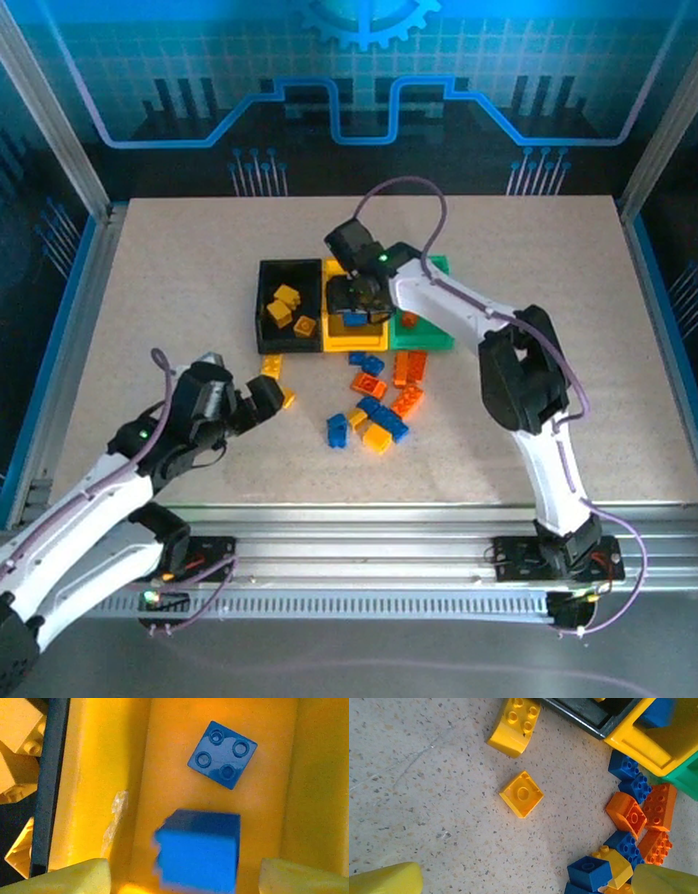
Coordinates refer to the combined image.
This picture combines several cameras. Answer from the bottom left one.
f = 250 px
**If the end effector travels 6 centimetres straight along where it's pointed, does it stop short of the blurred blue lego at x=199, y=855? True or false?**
false

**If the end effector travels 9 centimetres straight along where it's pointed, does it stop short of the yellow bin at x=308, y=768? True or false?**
false

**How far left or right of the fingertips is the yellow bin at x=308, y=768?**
Best guess: 2.5 inches to the right.

